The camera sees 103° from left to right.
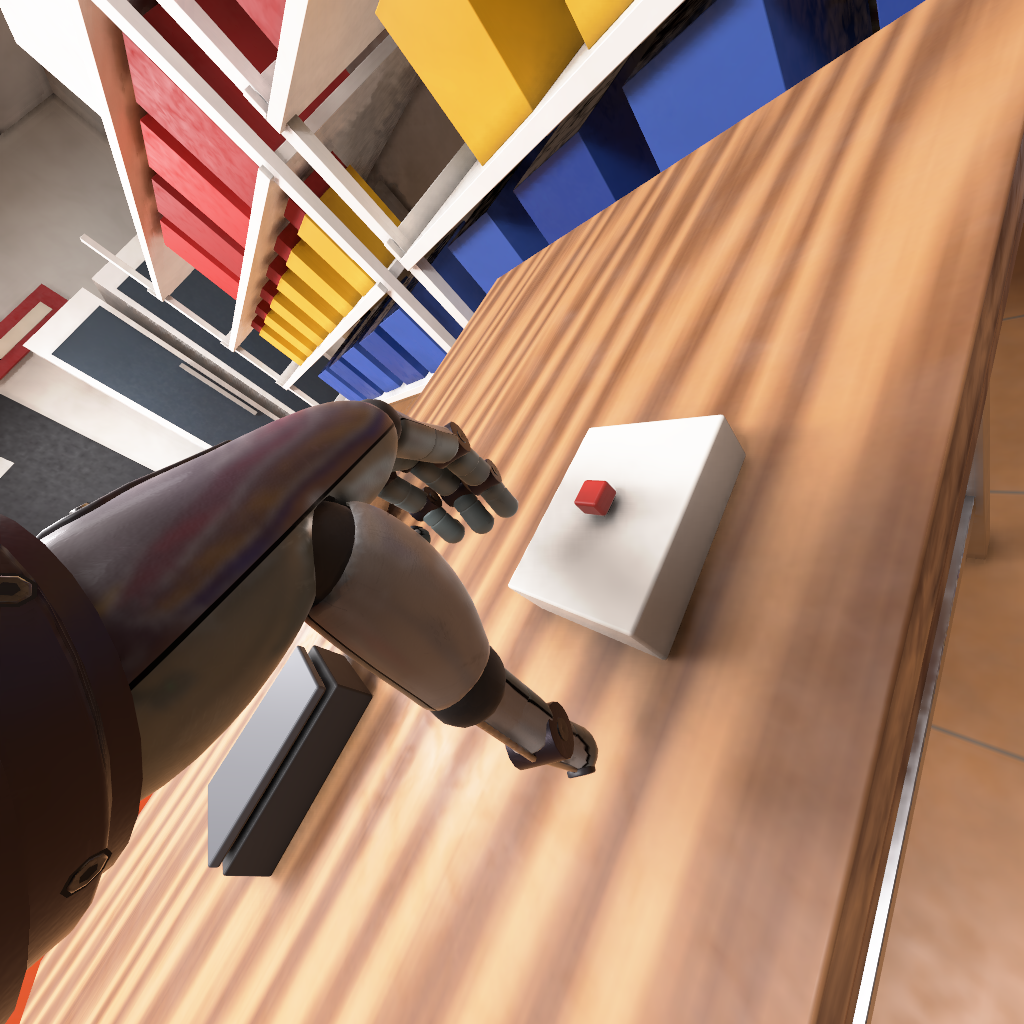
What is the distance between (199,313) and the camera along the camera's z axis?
3797mm

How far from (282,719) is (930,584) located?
1.325 ft

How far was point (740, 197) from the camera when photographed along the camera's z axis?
365mm

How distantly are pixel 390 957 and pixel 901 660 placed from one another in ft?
0.89

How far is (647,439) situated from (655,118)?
76.9 centimetres

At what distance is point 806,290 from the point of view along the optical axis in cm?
25.4

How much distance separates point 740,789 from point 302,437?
185 millimetres

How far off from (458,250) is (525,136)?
422 mm

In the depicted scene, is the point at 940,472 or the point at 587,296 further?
the point at 587,296

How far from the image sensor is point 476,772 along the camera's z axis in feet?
0.75

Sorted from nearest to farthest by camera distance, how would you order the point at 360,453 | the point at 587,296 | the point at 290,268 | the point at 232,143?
the point at 360,453, the point at 587,296, the point at 232,143, the point at 290,268

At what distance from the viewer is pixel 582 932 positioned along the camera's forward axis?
156 mm

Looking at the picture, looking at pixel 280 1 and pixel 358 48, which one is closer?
pixel 280 1

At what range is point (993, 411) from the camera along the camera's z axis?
33.98 inches

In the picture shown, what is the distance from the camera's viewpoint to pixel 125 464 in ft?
13.91

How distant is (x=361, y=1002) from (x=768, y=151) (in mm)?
683

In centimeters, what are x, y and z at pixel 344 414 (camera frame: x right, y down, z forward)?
(-4.3, -2.5, 10.3)

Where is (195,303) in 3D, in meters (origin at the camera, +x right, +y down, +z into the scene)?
(-2.966, -1.954, 3.774)

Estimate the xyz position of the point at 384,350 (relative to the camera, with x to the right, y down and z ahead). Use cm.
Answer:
(-59.0, -74.7, 186.3)

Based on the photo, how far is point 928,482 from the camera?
159mm

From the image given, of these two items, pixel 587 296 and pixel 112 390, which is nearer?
pixel 587 296

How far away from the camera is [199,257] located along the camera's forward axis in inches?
77.00

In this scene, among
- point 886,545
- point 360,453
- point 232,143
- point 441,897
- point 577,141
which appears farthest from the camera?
point 232,143
